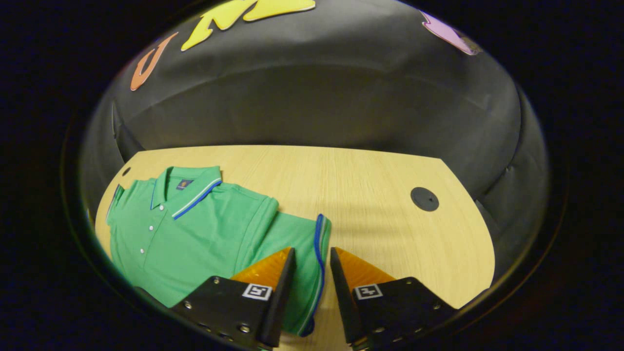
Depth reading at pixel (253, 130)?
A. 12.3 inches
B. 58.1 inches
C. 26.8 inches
A
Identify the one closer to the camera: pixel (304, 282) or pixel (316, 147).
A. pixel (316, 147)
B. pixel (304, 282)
B
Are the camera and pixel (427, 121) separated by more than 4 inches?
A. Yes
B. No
A
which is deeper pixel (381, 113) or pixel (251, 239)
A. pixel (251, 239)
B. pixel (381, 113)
B
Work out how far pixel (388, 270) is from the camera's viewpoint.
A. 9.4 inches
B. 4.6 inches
B
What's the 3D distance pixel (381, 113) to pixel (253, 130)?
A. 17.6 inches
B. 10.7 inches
B
